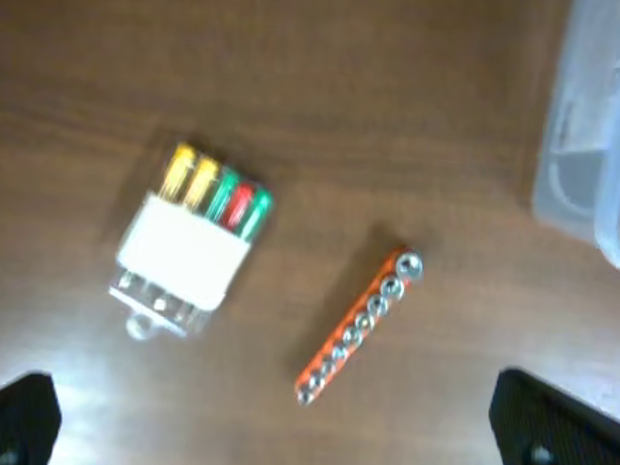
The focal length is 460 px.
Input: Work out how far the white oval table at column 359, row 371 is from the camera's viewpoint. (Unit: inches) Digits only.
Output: Not in this picture
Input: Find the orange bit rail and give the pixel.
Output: column 362, row 324
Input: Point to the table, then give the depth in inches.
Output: column 277, row 444, 12.6 inches
